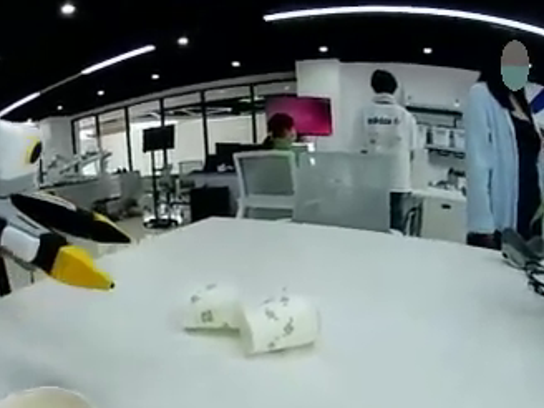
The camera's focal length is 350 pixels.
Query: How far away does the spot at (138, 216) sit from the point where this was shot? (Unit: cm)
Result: It's about 525.5 centimeters away.
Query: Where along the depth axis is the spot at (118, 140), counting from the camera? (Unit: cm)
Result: Roughly 539.3 centimeters.
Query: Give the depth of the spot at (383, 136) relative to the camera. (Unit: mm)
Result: About 2322 millimeters from the camera.
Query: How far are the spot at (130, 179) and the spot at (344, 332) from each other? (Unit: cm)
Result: Looks like 531.5 centimeters.
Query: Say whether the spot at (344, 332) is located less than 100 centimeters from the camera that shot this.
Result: Yes.
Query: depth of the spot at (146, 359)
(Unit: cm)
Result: I'd say 36.3 centimeters.
